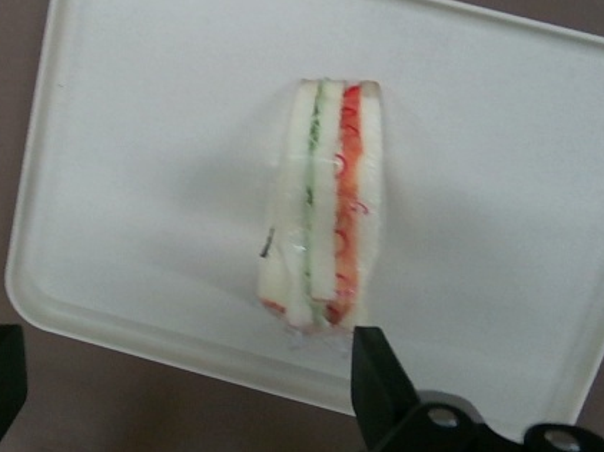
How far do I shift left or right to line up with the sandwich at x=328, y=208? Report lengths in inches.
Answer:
right by 2
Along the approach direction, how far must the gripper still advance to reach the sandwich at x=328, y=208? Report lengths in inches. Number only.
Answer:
5
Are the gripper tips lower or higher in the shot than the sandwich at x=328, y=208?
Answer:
lower
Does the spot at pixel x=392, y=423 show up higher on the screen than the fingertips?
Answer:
no
